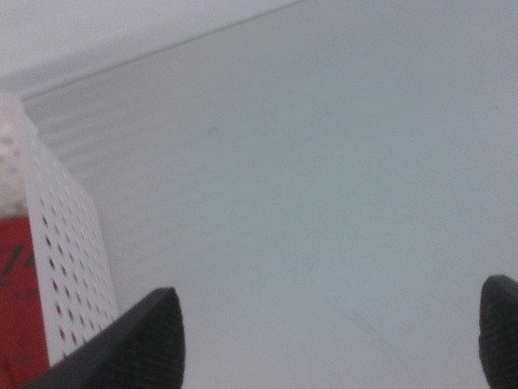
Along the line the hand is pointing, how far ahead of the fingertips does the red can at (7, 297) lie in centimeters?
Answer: 20.4 centimetres
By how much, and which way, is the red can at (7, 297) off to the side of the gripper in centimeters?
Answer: left 22.9 centimetres
